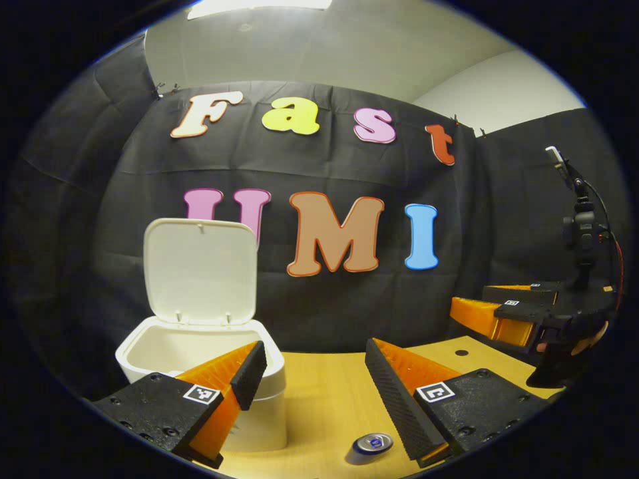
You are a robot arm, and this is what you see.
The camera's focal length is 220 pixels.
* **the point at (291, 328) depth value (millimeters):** 675
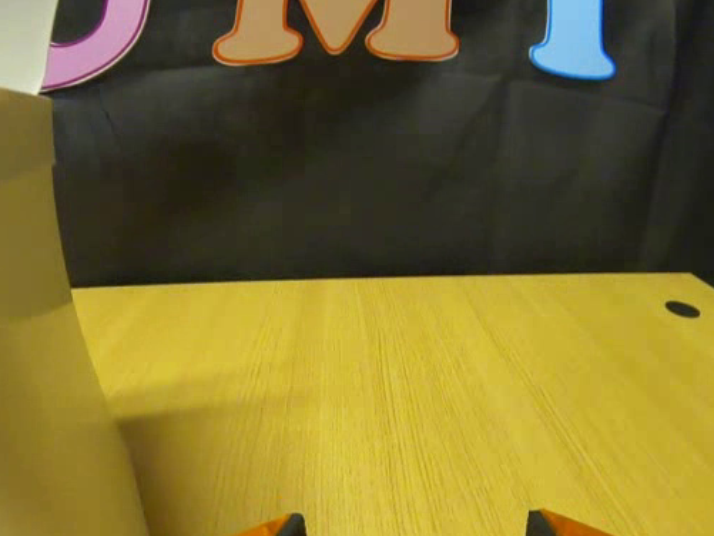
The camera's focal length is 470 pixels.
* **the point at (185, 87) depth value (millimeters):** 522
